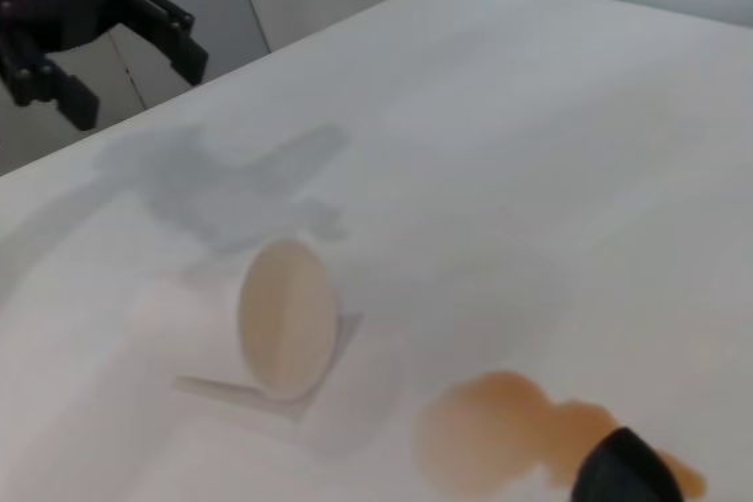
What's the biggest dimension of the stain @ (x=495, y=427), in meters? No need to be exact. Somewhere around 0.08m.
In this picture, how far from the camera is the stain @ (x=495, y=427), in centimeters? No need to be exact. About 33cm.
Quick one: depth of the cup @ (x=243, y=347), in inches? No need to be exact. 14in or so.
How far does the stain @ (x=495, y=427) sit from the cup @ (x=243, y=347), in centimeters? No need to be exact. About 11cm apart.
